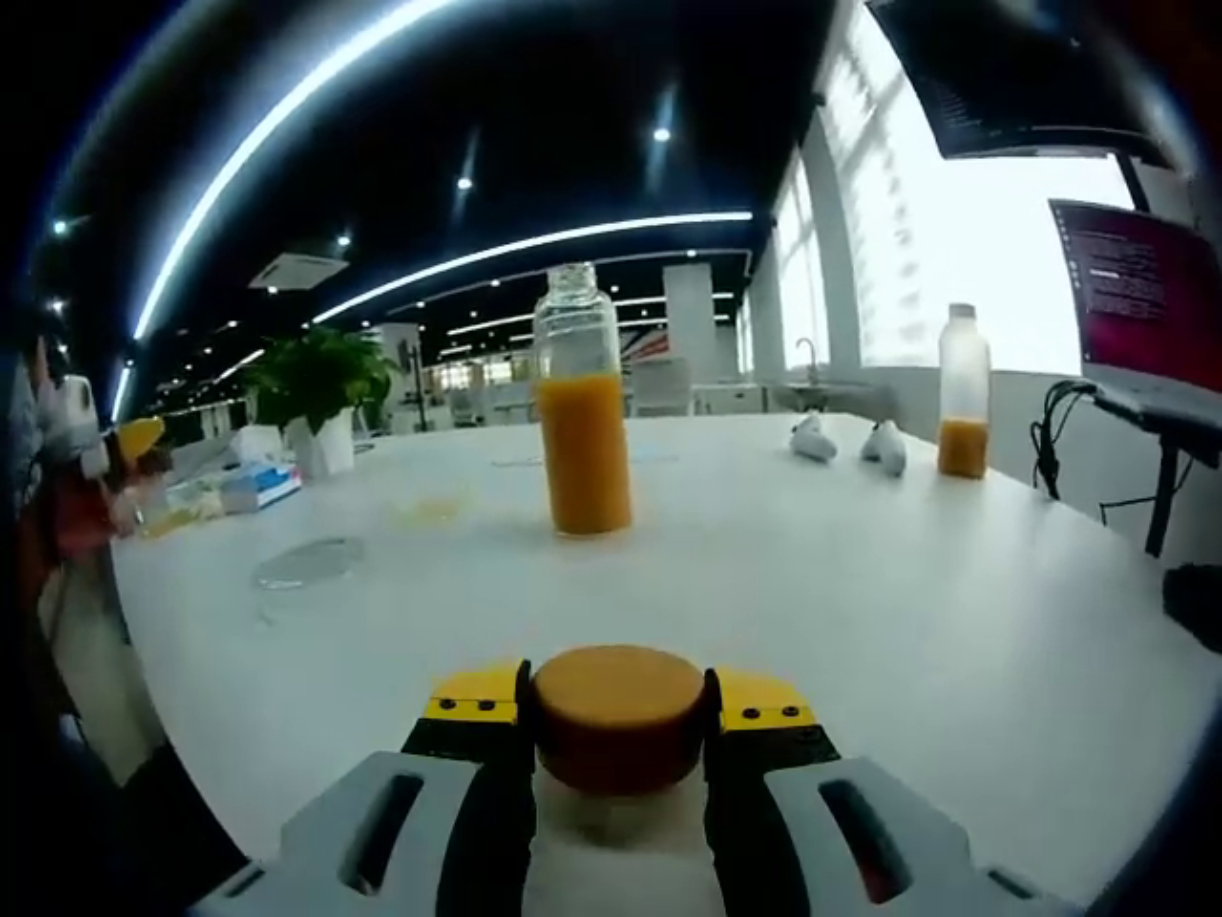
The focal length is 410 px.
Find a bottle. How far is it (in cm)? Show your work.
Position in the image: (579, 386)
Opposite edges: (538, 403), (622, 396)
Size in pixels = sqrt((622 - 538)**2 + (403 - 396)**2) = 84 px
Real size ~ 6.3 cm
Depth = focal length * real size / size in pixels = 410 * 6.3 / 84 = 30.8 cm
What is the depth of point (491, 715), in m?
0.072
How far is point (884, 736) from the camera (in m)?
0.101
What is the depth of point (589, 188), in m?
3.181
